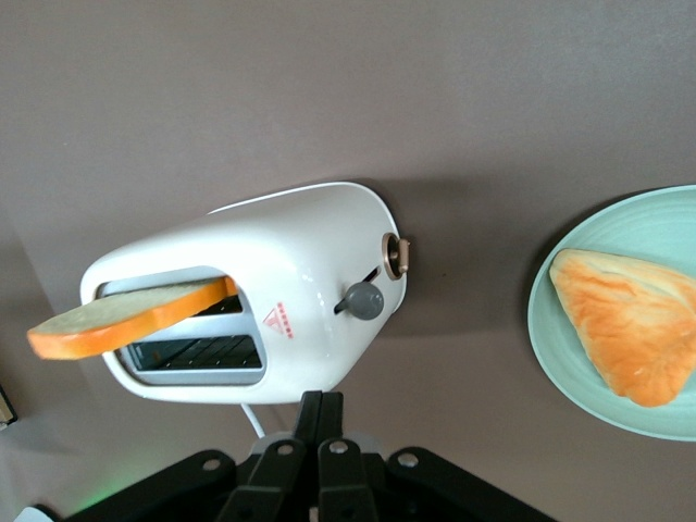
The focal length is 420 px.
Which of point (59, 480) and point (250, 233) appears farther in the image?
point (59, 480)

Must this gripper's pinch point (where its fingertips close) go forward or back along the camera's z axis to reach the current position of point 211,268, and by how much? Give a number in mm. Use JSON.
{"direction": "forward", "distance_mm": 107}

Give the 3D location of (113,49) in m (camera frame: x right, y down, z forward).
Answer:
(-0.250, -0.223, 0.435)

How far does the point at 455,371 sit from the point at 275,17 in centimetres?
35.9

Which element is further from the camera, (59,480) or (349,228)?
(59,480)

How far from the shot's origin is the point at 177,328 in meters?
0.296

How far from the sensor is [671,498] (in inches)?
14.21

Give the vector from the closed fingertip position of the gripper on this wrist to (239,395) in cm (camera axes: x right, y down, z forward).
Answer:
(-6.9, 4.0, 13.7)

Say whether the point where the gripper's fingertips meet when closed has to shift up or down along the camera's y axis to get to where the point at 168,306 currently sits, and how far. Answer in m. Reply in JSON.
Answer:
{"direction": "up", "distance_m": 0.027}

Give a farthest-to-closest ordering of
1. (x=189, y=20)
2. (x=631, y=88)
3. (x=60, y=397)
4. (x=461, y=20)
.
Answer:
(x=60, y=397), (x=189, y=20), (x=461, y=20), (x=631, y=88)

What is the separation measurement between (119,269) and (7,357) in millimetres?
640

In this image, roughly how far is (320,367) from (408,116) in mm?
212

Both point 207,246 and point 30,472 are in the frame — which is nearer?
point 207,246

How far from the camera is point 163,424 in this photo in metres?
0.615

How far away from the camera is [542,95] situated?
302mm

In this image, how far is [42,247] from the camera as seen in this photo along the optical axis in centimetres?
59.0

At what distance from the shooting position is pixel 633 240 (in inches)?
11.88

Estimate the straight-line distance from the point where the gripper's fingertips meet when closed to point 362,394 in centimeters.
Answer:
31.3

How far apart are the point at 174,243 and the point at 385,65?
8.43 inches

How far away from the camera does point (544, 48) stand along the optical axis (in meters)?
0.292

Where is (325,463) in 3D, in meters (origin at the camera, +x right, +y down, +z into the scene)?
(-0.007, 0.050, 0.103)

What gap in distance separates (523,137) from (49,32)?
51.3 centimetres

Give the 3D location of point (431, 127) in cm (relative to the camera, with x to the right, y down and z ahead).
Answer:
(6.4, -10.9, 33.9)

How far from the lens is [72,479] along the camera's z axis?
783 millimetres

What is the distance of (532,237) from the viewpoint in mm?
336

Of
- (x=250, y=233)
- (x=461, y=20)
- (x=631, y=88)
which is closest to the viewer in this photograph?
(x=250, y=233)

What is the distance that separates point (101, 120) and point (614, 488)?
64.8cm
